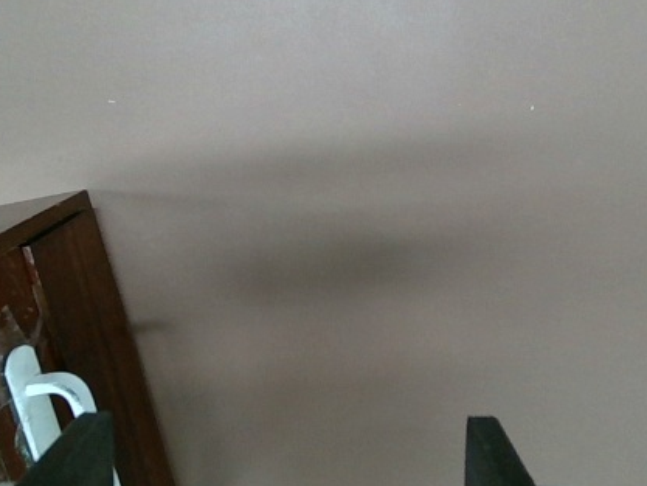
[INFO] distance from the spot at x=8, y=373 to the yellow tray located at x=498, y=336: Not found
[INFO] the spot at x=281, y=98 depth (from camera): 467 millimetres
[INFO] 3D dist the spot at x=93, y=292 to the spot at x=393, y=128: 266 millimetres
[INFO] white handle (x, y): x=45, y=421
